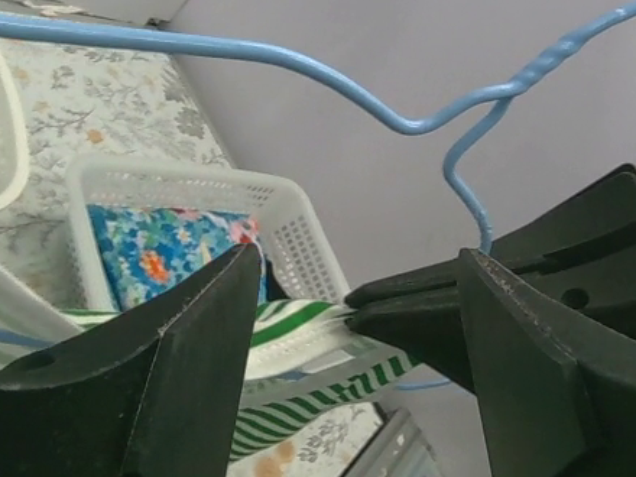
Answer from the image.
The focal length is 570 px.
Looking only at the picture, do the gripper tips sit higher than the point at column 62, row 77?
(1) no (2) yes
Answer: (1)
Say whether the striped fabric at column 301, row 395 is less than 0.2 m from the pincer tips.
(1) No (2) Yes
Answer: (2)
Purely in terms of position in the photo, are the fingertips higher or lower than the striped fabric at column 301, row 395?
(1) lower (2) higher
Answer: (2)
